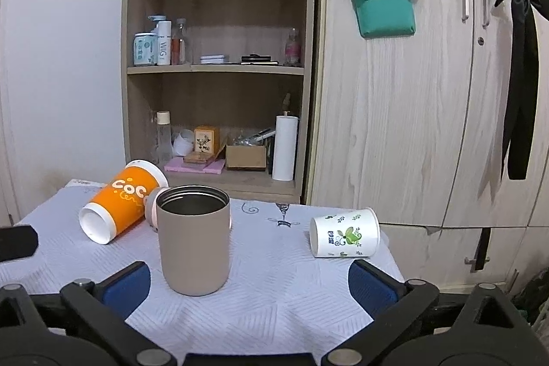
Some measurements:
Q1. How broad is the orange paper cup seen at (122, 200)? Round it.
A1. 7 centimetres, roughly.

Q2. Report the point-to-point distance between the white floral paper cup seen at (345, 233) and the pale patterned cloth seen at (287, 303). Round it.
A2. Estimated: 12 centimetres.

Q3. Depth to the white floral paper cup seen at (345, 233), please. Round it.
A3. 41 centimetres or so.

